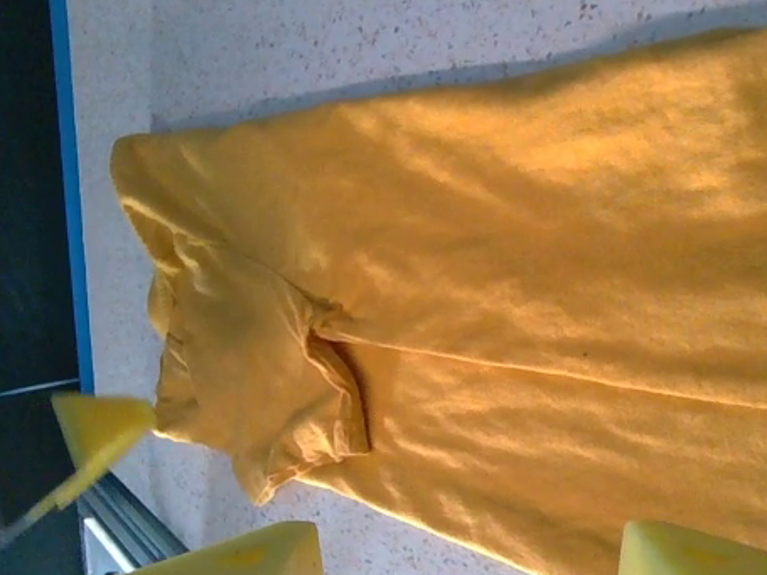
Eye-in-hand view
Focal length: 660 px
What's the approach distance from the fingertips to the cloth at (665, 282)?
5.0in.

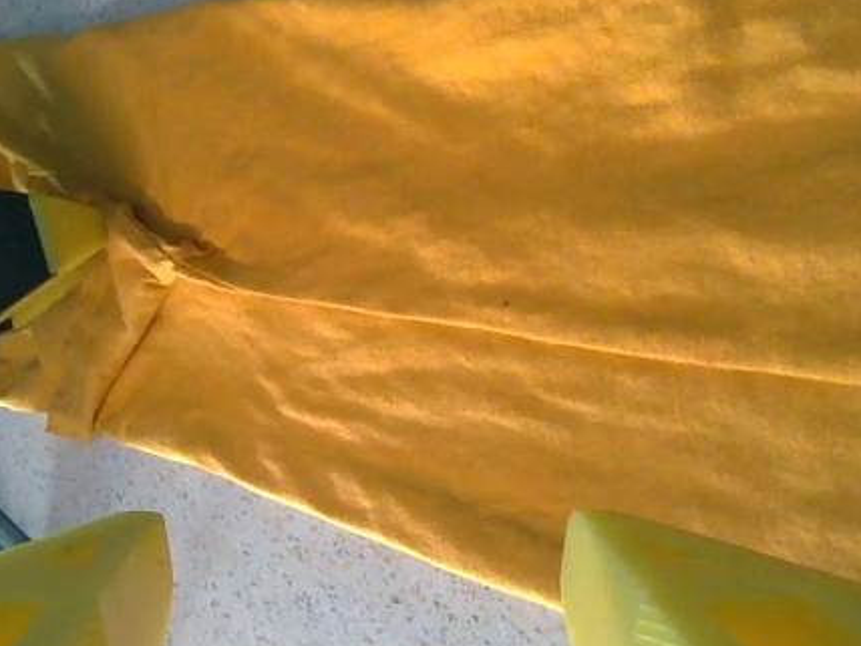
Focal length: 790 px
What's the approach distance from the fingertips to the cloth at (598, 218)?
5.0in.

